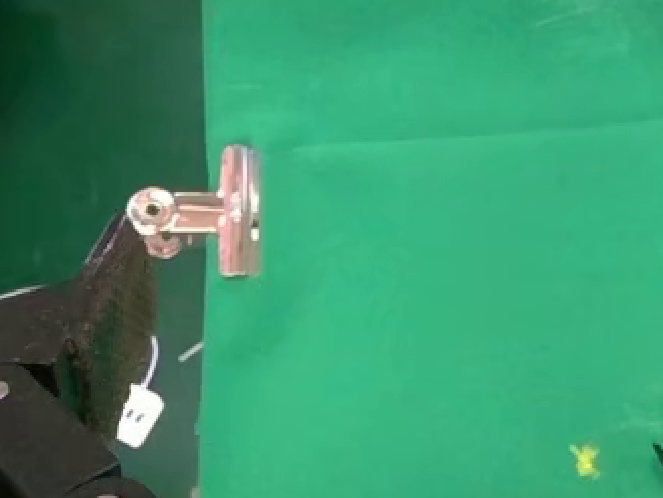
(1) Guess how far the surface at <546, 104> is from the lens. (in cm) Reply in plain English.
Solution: Along the camera's viewing axis, the surface at <546, 104> is 48.0 cm out.
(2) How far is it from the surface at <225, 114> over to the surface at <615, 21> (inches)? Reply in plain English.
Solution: The vector from the surface at <225, 114> to the surface at <615, 21> has a length of 9.1 in.
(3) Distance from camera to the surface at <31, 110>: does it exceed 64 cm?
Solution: yep
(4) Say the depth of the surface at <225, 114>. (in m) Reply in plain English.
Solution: The surface at <225, 114> lies at roughly 0.490 m from the camera.
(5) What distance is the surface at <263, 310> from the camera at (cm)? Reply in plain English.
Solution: The z-distance from the camera to the surface at <263, 310> is 44.3 cm.
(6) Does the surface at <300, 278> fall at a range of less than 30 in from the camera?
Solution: yep
